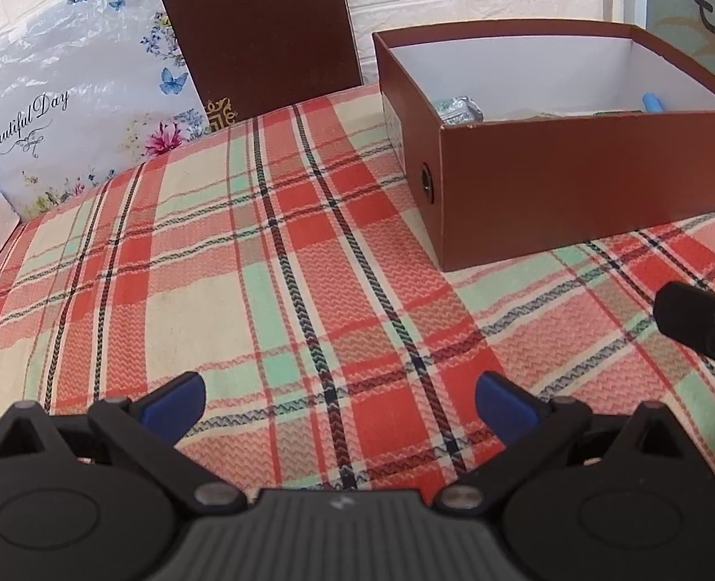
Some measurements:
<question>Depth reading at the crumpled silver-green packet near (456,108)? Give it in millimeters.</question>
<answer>310 millimeters</answer>
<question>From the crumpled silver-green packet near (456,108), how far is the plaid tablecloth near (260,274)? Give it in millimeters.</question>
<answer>204 millimeters</answer>
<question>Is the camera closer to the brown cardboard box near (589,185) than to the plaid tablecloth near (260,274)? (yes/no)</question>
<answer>yes</answer>
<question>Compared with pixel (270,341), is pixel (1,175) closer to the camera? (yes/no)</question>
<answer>no</answer>
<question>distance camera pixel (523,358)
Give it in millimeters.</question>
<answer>210 millimeters</answer>
